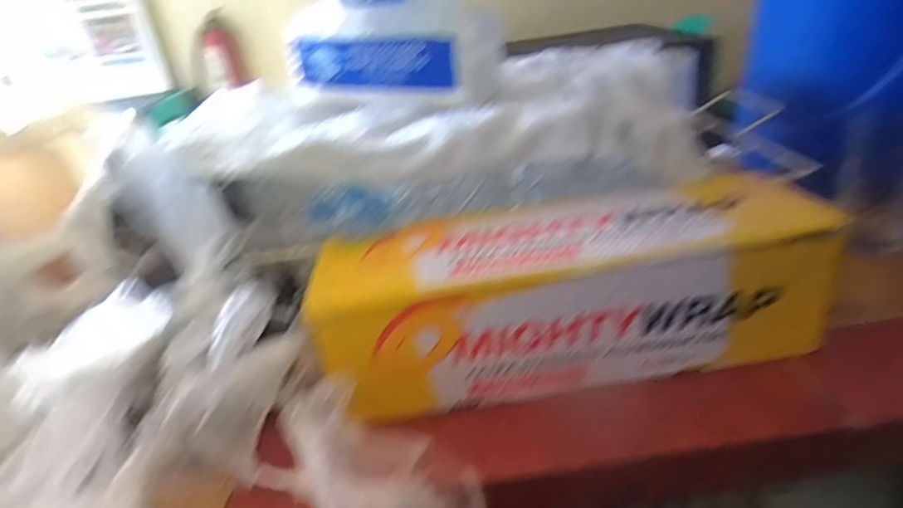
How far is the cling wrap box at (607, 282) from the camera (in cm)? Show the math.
Endpoints: (311, 337), (842, 251)
Physical size ~ 40.7 cm
Size in pixels = sqrt((842 - 311)**2 + (337 - 251)**2) = 538 px
Focal length ~ 530 px
Distance from the camera = focal length * physical size / size in pixels = 530 * 40.7 / 538 = 40.1 cm
